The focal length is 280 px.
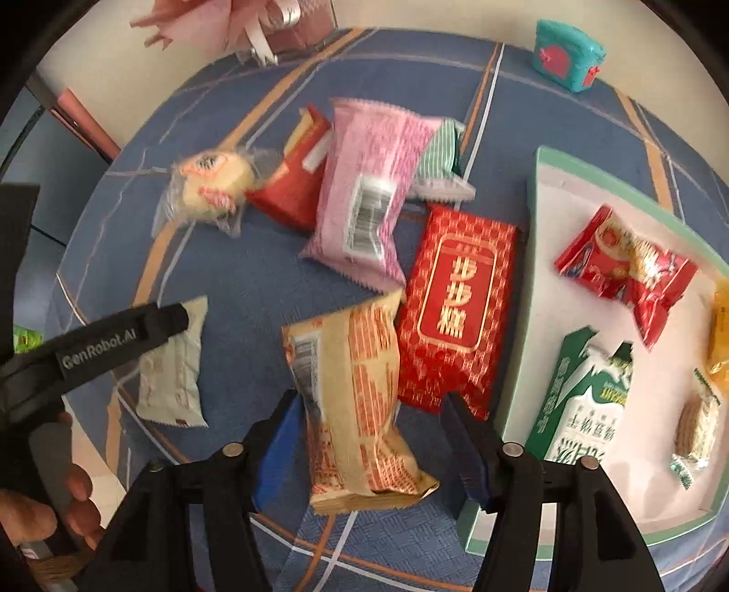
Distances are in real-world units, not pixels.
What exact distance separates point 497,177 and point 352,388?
147mm

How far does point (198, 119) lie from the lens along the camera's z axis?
0.760 feet

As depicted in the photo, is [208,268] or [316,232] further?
[208,268]

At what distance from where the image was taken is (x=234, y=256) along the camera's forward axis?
15.6 centimetres

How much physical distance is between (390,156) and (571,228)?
0.366 ft

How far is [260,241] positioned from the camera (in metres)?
0.156

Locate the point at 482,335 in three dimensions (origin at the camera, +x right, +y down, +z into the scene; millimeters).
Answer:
(48, 6, 113)

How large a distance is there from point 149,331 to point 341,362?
0.355ft

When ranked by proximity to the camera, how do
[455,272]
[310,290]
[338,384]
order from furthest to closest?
[310,290] → [455,272] → [338,384]

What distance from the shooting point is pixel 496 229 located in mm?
122

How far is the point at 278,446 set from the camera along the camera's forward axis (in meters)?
0.082

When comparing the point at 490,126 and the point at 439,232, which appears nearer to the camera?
the point at 439,232

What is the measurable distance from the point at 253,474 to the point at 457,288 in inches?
4.21

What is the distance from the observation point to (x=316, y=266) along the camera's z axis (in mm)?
145

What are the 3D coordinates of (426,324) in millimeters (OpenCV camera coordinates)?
(25, 2, 118)

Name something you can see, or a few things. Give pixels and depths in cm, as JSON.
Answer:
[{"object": "tan packet", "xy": [356, 401], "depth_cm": 9.5}, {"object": "tray", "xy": [531, 255], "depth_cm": 11.4}]

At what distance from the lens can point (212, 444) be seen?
0.127 m

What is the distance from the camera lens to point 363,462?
90 mm
